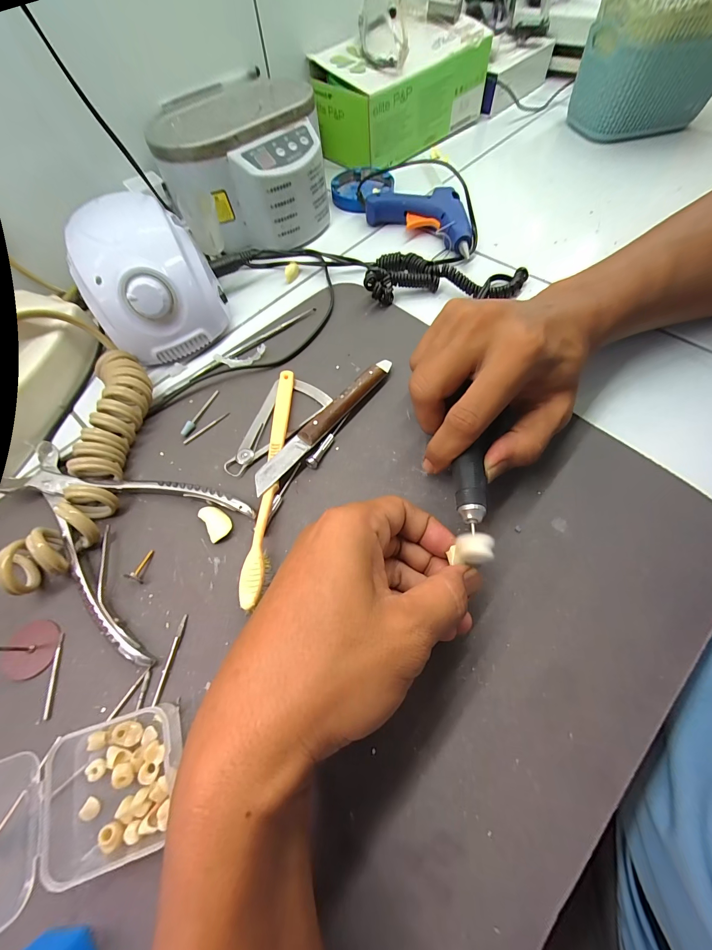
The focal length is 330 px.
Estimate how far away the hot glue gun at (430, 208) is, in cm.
36.2
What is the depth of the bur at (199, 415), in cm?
27.0
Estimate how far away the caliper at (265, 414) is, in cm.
25.8
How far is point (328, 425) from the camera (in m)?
0.24
